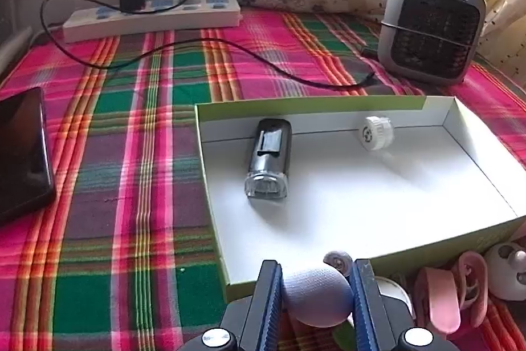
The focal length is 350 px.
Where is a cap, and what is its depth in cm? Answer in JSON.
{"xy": [374, 133], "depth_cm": 26.9}
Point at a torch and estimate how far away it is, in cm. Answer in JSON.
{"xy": [266, 157], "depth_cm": 22.5}
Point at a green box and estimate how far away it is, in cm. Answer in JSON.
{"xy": [435, 103], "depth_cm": 31.4}
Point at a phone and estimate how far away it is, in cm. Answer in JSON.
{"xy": [12, 157], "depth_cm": 19.7}
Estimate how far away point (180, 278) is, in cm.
17.8
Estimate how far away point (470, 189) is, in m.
0.273
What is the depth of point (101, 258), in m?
0.174
